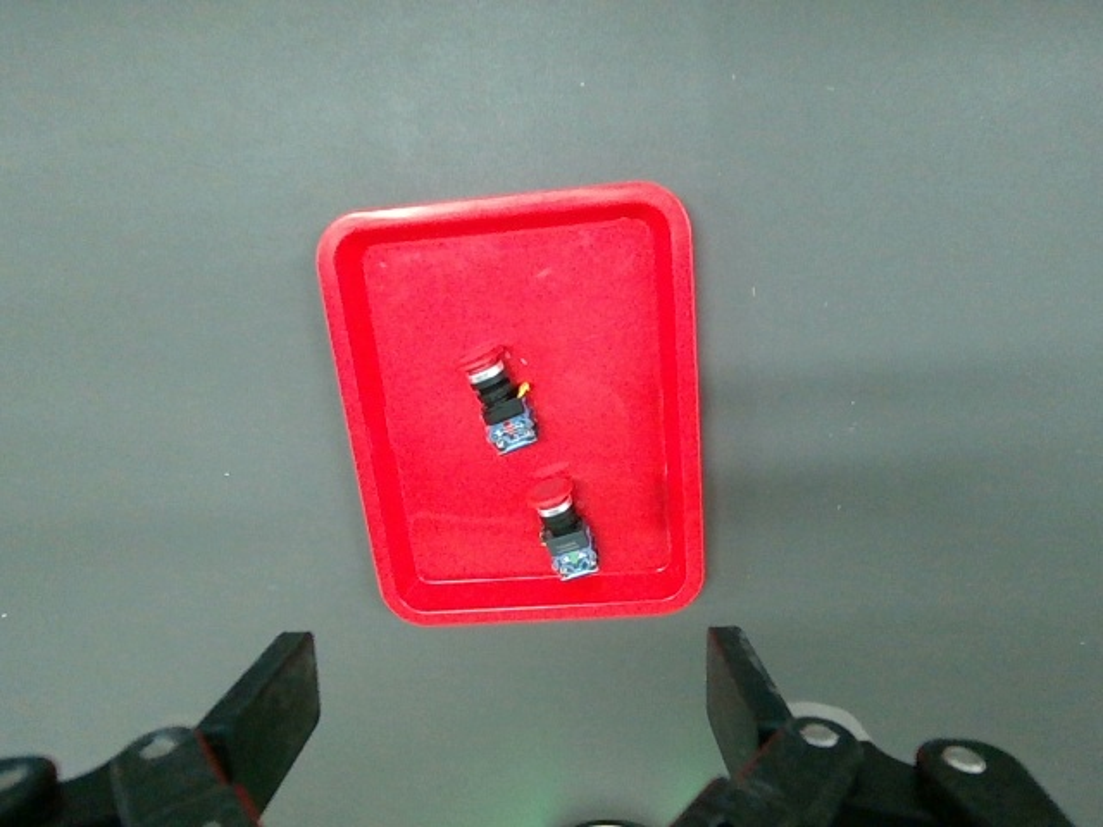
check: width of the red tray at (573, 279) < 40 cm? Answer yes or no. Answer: Yes
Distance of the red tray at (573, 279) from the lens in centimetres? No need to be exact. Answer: 49 cm
